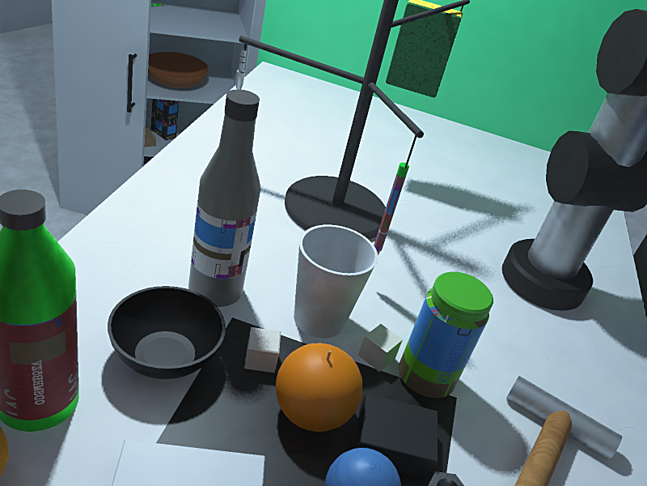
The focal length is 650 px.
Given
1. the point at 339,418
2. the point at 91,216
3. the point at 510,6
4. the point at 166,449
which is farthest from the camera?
the point at 510,6

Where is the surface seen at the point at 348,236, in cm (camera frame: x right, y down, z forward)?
(2.6, -0.7, 68.5)

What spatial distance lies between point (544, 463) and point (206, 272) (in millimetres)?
371

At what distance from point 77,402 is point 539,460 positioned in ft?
1.361

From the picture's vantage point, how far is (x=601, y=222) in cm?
75.9

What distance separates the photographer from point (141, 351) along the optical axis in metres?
0.616

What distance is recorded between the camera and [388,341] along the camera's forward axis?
0.662 meters

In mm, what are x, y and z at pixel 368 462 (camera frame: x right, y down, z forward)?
(35, 170, 503)

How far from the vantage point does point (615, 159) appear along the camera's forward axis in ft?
2.324

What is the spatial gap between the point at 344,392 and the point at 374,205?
39.0cm

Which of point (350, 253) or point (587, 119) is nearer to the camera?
point (350, 253)

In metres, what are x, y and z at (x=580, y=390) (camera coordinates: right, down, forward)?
(0.281, 0.161, 0.707)

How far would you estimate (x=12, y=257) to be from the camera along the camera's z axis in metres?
0.441

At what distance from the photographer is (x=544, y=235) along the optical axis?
2.618ft

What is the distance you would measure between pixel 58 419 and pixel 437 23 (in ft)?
2.044

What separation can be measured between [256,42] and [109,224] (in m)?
0.282

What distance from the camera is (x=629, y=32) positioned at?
654 millimetres

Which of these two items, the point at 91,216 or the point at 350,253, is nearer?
the point at 350,253

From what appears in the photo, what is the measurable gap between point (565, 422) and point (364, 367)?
0.203 m

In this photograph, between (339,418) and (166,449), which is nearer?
(166,449)

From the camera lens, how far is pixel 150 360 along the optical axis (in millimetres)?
610

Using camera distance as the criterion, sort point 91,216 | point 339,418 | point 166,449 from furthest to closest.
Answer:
point 91,216, point 339,418, point 166,449

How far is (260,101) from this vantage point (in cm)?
111.3
